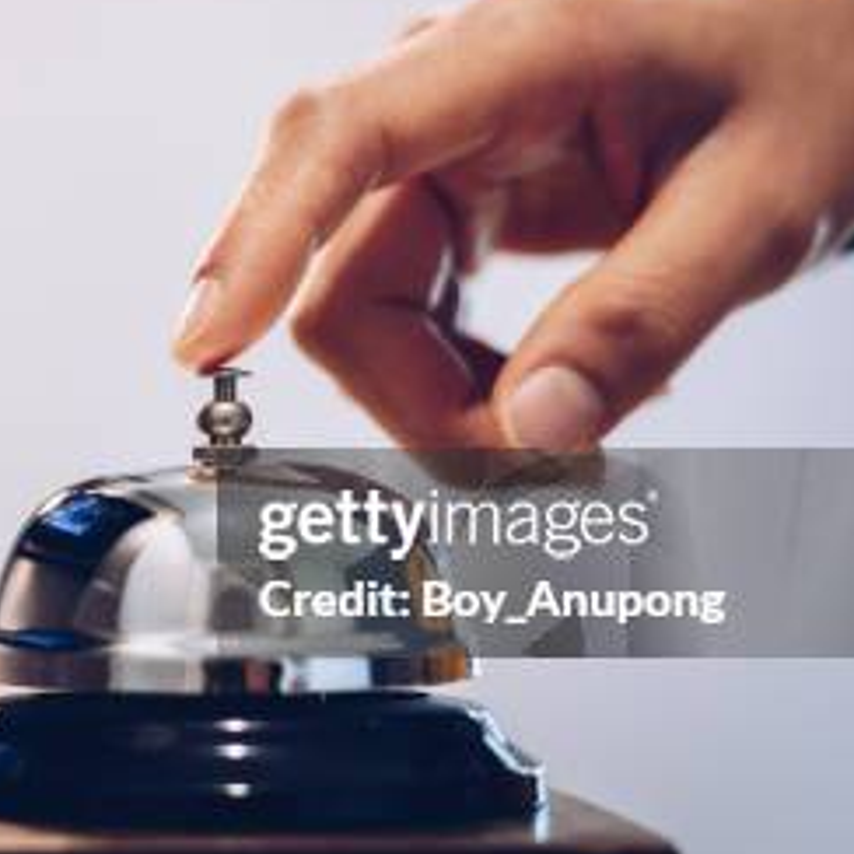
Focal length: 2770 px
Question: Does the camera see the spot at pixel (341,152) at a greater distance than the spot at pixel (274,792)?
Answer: Yes.

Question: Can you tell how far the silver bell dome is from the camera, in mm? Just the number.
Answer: 415

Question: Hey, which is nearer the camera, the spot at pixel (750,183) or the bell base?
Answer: bell base

